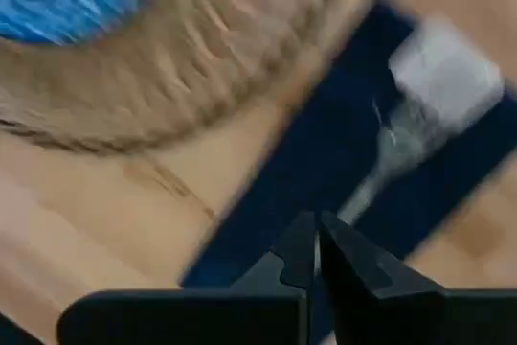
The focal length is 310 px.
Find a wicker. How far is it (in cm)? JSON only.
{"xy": [117, 94], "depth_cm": 20.8}
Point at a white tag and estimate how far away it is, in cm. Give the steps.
Pixel: (447, 77)
Endpoints: (407, 39), (485, 111)
Apparent size = √((485 - 407)² + (111 - 39)²) = 106 px
Actual size ≈ 6.2 cm
Depth = focal length × actual size / apparent size = 310 × 6.2 / 106 = 18.1 cm
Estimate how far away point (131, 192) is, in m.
0.232
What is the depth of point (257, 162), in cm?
21.1
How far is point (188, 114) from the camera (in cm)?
20.5
